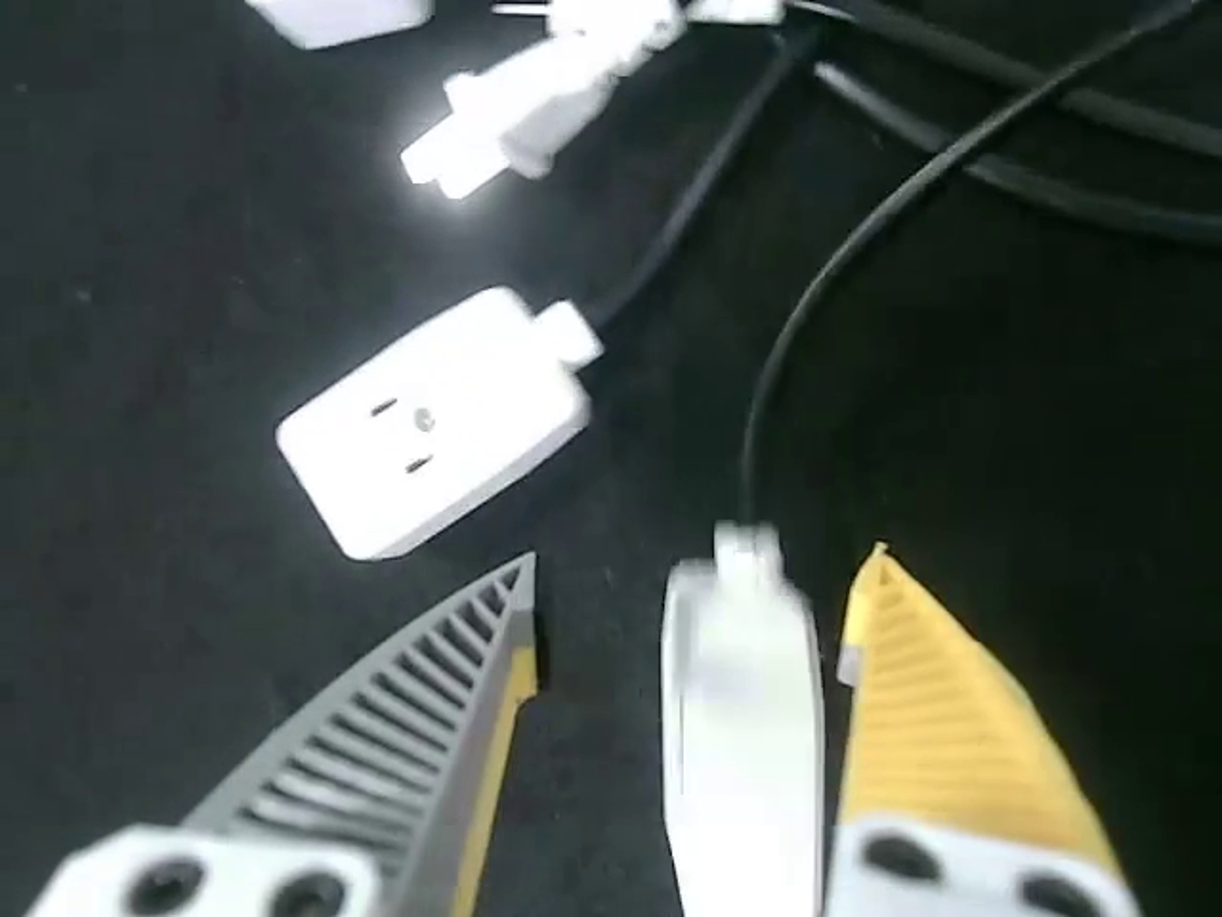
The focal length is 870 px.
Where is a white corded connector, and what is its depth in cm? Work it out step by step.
Position in the image: (472, 396)
Endpoints: (316, 504), (586, 324)
Size in the image = sqrt((586 - 316)^2 + (504 - 324)^2) = 324 px
True size ≈ 5.6 cm
Depth = focal length * true size / size in the image = 870 * 5.6 / 324 = 15.0 cm
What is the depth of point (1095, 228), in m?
0.14
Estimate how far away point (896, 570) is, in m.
0.11
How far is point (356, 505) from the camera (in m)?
0.15
